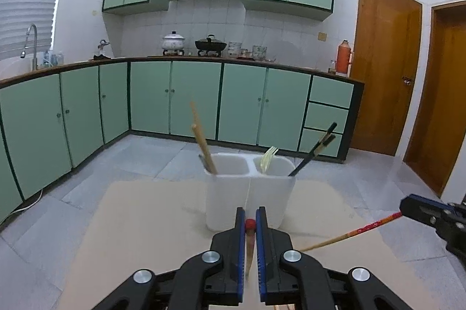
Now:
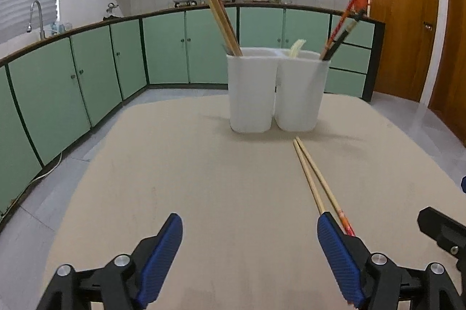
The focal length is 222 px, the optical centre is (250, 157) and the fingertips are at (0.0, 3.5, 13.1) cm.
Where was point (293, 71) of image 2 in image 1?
[263, 185]
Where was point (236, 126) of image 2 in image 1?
[211, 225]
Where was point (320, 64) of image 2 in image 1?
[288, 180]
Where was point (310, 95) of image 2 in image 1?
[277, 203]
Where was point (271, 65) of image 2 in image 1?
[244, 183]
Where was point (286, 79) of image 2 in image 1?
[256, 191]
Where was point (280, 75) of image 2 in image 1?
[251, 189]
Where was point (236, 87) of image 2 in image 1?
[212, 198]
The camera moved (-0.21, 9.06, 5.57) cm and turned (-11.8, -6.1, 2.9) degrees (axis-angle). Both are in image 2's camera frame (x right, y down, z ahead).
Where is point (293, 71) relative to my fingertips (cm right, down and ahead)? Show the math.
Match in image 1: (263, 185)
Lens distortion: too large to triangulate
Estimated depth: about 28.2 cm
Right of the camera: about 5.9 cm
Down from the camera: about -11.8 cm
From the fingertips = (right, down, depth) - fingertips = (5.9, -11.8, 28.2) - (0.0, 3.5, 13.1) = (5.9, -15.3, 15.1) cm
Would the fingertips close on that exact spot? no
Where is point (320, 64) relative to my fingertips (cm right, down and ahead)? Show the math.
Match in image 1: (288, 180)
Lens distortion: too large to triangulate
Estimated depth: about 27.5 cm
Right of the camera: about 9.8 cm
Down from the camera: about -12.8 cm
From the fingertips = (right, down, depth) - fingertips = (9.8, -12.8, 27.5) - (0.0, 3.5, 13.1) = (9.8, -16.3, 14.4) cm
Would the fingertips close on that exact spot? no
